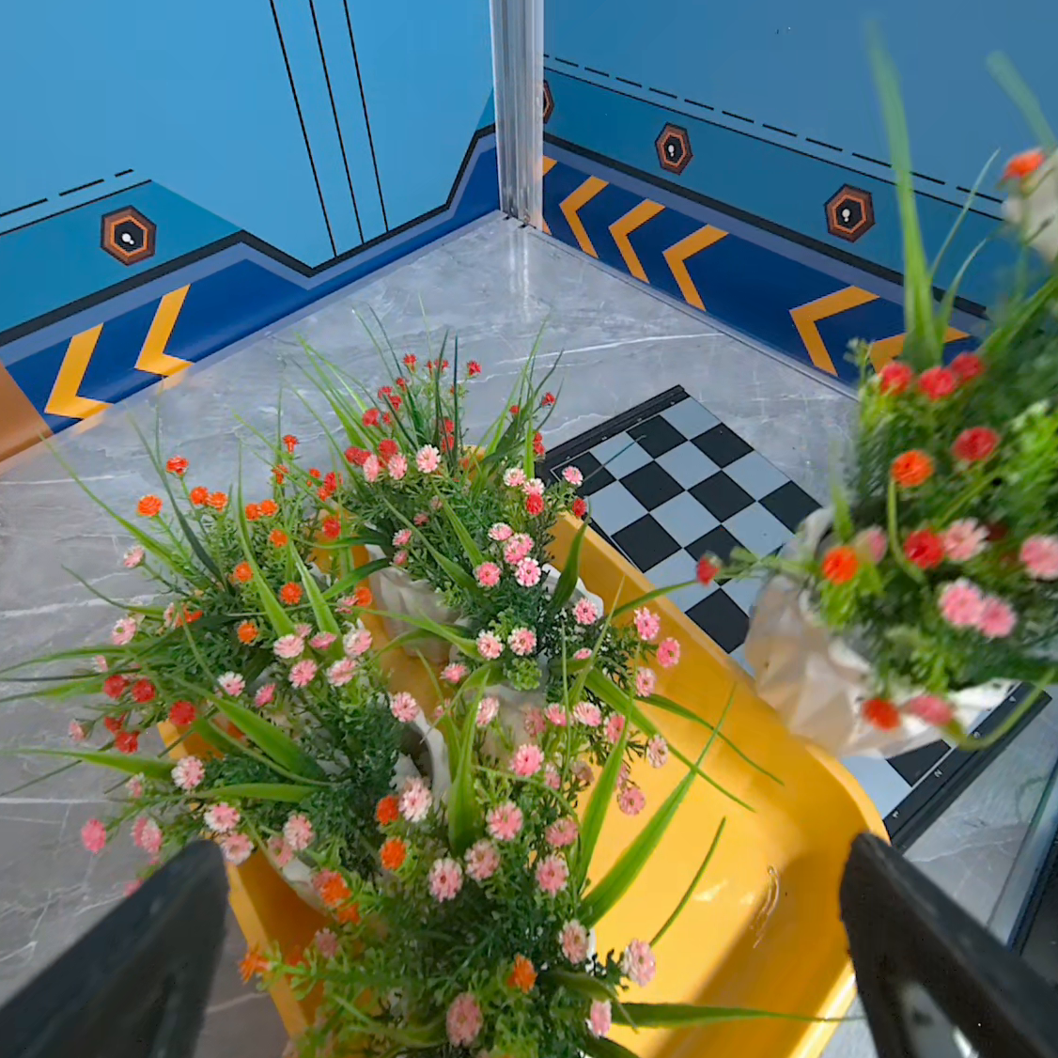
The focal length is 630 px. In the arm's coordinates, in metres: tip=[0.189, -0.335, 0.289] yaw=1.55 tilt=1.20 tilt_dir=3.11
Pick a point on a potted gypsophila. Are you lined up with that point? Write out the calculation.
Potted gypsophila: pixel (1004, 533)
Where the gripper would land if lowered vertically: (528, 990)
Gap right in the image ≈ 0.125 m
Gap up in the image ≈ 0.084 m
Image right, in the arm's axes = (cos(yaw), sin(yaw)) = (cos(1.55), sin(1.55)) = (0.021, 1.000)
Image up, in the arm's axes = (-sin(yaw), cos(yaw)) = (-1.000, 0.021)
Move = gap right · image right + gap up · image up = 0.125 · (0.021, 1.000) + 0.084 · (-1.000, 0.021) = (-0.081, 0.127) m
New position = tip + move = (0.189, -0.335) + (-0.081, 0.127) = (0.108, -0.208) m
Distance to move = √((-0.081)² + 0.127²) = 0.151 m
Lined up (within 0.02 m)? 0.151 ≥ 0.02, so no
